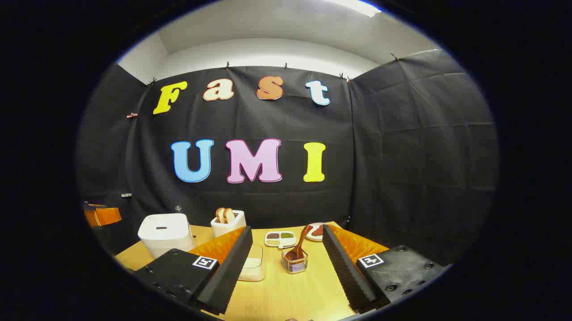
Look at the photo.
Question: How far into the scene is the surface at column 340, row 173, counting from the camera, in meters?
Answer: Close to 1.042 meters.

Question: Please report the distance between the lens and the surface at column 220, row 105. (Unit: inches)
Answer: Around 32.6 inches.

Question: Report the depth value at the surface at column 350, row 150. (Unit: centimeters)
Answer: I'd estimate 107.7 centimeters.

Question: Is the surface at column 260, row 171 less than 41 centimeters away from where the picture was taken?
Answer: No

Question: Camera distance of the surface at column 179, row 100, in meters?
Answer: The surface at column 179, row 100 sits about 0.723 meters away.

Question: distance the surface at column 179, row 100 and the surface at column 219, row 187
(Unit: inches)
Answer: Around 31.4 inches.

